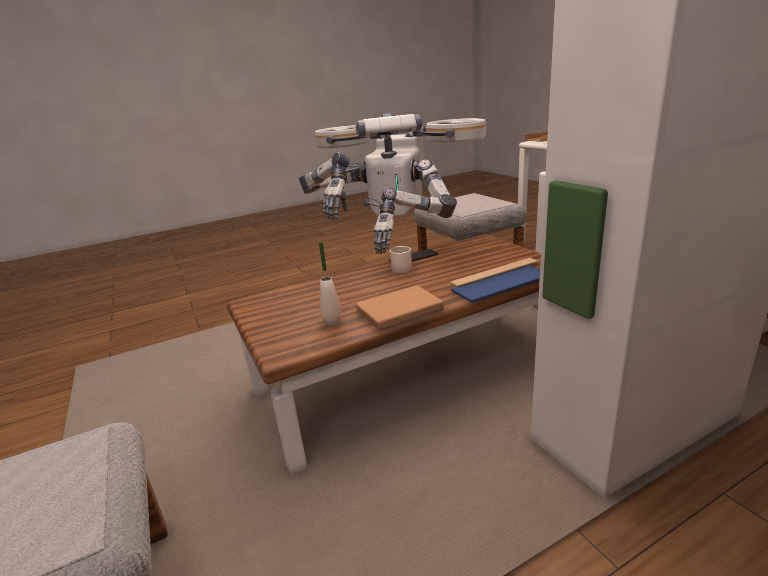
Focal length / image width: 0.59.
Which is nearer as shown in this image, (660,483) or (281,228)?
(660,483)

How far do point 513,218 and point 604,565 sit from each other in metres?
1.964

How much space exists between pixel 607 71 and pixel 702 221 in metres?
0.437

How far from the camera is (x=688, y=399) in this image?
1406 millimetres

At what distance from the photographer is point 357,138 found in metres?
2.321

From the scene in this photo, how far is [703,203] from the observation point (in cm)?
110.5

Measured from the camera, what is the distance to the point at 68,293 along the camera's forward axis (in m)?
3.274

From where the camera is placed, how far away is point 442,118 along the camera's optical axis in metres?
5.675

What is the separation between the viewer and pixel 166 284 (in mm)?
3274

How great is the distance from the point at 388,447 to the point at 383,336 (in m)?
0.415

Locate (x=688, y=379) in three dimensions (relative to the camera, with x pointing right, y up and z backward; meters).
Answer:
(0.892, -0.268, -1.364)

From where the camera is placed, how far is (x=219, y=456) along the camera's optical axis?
1654mm

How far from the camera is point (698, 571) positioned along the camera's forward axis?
1.155 metres

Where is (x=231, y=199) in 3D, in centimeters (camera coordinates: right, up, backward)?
(-158.5, 92.0, -484.2)

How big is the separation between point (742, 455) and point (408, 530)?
1.087 m

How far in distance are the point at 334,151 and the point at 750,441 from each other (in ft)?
14.872

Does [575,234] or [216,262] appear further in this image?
[216,262]

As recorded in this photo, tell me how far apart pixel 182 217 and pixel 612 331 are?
4439 mm

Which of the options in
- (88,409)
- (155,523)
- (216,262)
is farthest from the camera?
(216,262)

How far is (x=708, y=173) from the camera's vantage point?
1075 millimetres

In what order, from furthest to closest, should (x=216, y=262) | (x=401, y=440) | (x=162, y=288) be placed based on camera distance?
(x=216, y=262) > (x=162, y=288) > (x=401, y=440)

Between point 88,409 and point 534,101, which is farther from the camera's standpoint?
point 534,101

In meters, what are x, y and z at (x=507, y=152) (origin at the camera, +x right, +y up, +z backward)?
(1.477, 1.620, -5.569)
